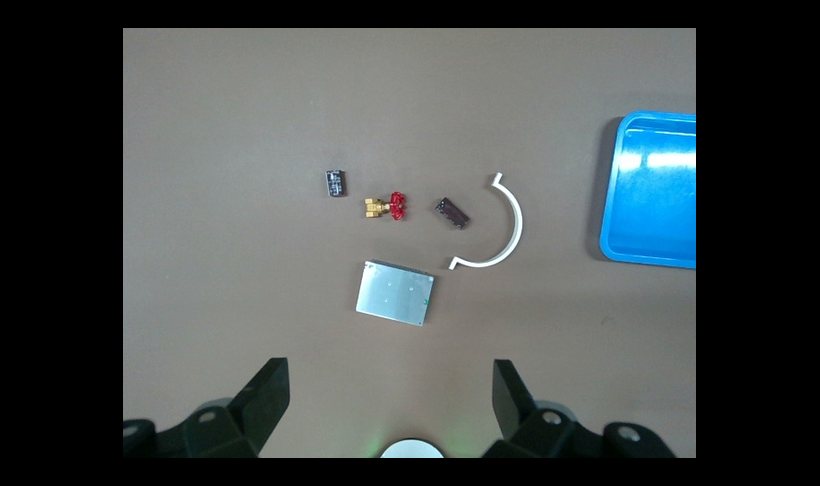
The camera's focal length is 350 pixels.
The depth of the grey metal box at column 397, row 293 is 65.2cm.
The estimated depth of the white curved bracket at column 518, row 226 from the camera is 64.1cm.
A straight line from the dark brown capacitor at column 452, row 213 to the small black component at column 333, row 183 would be 22.9cm long.
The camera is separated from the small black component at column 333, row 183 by 64.8cm.
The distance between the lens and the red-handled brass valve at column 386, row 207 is 65.1cm.
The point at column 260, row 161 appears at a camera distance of 66.9cm.
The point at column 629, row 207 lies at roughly 64.2cm from the camera.
